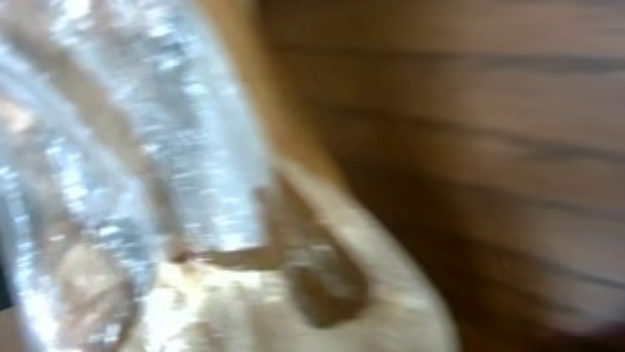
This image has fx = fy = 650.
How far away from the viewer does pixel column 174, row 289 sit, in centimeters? 11.8 cm.
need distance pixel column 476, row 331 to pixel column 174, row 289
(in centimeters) 5.4 cm.
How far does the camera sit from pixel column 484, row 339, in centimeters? 9.5 cm.
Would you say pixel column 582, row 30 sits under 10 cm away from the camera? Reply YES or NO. YES.
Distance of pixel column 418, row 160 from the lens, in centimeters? 9.3 cm.
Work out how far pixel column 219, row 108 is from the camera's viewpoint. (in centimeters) 10.3 cm.
